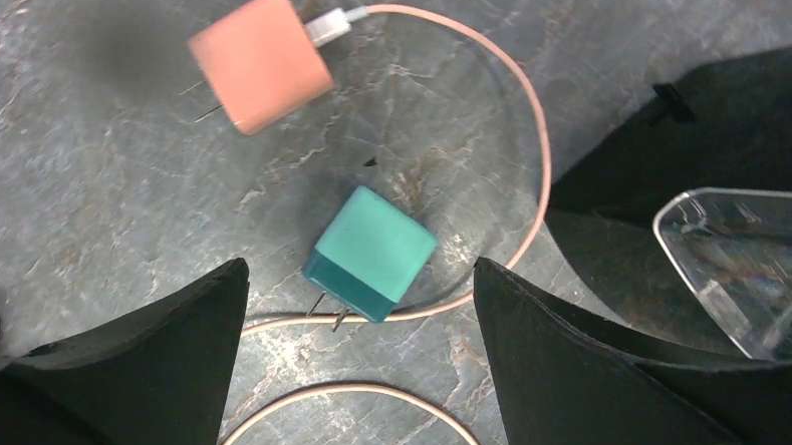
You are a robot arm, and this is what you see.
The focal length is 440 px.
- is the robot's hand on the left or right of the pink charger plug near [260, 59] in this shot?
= right
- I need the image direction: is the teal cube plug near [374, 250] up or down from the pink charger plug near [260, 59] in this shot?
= down
